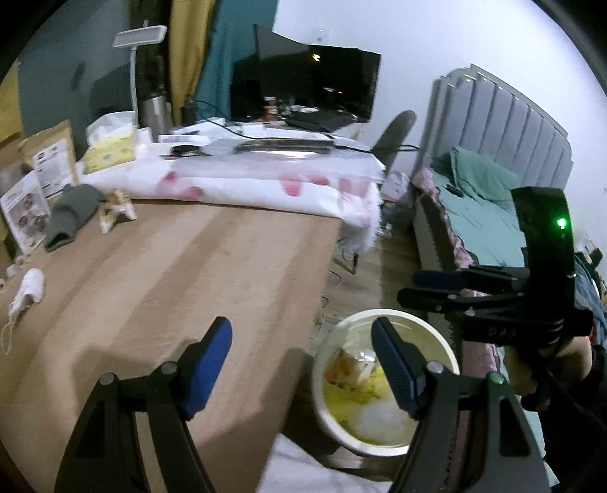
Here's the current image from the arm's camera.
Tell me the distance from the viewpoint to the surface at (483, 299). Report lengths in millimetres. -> Roughly 127mm.
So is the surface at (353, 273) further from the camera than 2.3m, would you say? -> no
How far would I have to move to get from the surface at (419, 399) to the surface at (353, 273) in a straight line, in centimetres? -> Around 121.1cm, point to point.
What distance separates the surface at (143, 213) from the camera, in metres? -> It's roughly 0.279m from the lens.
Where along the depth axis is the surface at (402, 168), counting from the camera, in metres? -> It's roughly 1.528m from the lens.
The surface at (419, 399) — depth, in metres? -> The camera is 0.061m from the surface at (419, 399).
